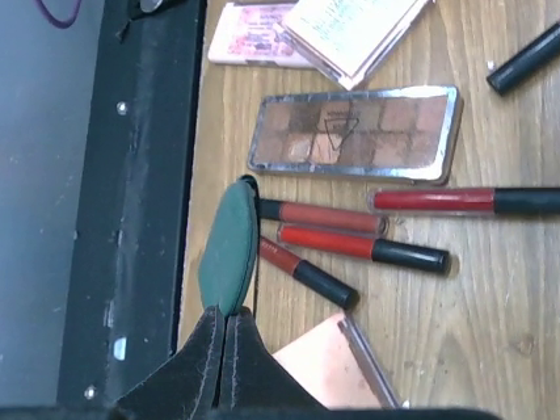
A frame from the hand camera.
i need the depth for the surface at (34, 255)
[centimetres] It's roughly 47.0 centimetres from the lens.
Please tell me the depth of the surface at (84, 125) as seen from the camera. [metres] The camera is 0.476 metres from the surface at (84, 125).
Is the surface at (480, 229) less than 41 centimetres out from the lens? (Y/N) Y.
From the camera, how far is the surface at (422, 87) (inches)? Estimated at 11.4 inches.
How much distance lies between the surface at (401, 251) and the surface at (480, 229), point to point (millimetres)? I'd say 40 millimetres.
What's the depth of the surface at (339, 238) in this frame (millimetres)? The depth is 293 millimetres.
